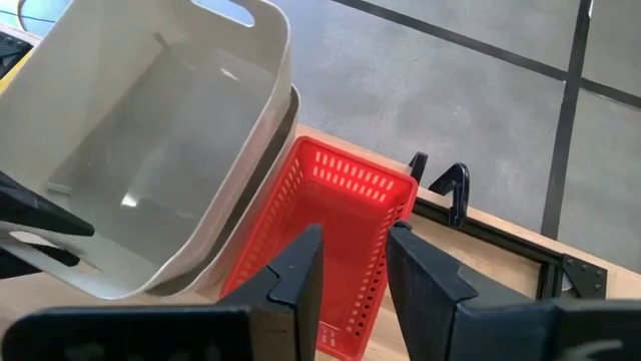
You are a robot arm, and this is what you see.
Tool tip moves 0.1 metres along its heading. Still short of the grey-white basket at (x=275, y=171) afterwards?
=> yes
Before grasping the grey-white basket at (x=275, y=171), does the gripper need to go left?
=> yes
